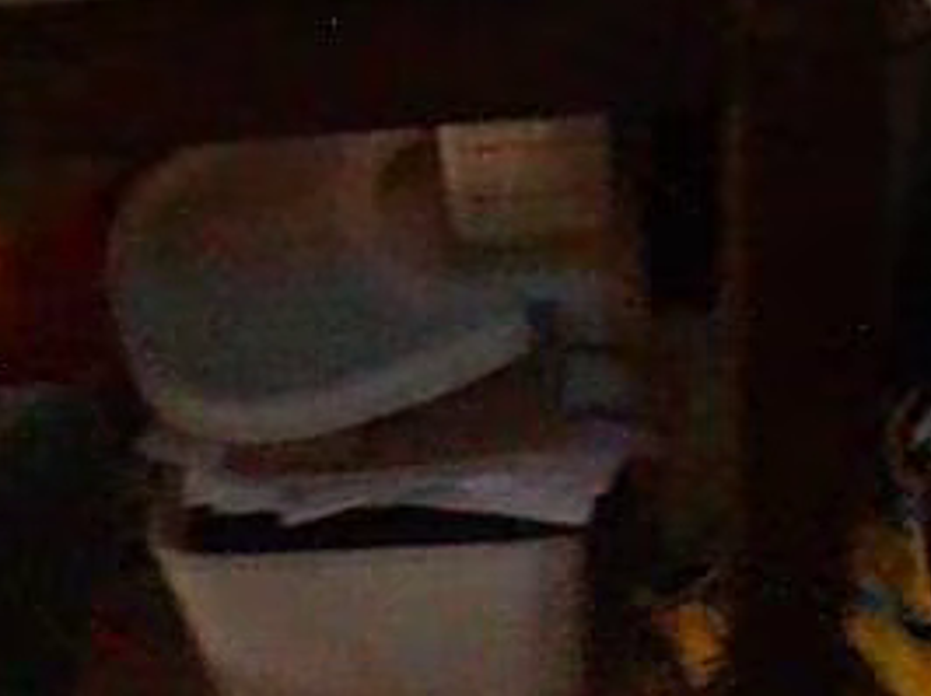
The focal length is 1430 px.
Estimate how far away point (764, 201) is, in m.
0.54
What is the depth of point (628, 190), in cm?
107.3
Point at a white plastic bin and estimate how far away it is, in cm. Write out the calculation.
Pixel: (393, 634)
Opposite edges: (186, 619), (581, 639)
Span in the image = sqrt((581 - 186)^2 + (639 - 619)^2) = 396 px
Real span ≈ 27.1 cm
Depth = focal length * real span / span in the image = 1430 * 27.1 / 396 = 97.9 cm
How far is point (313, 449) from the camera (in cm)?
94.2
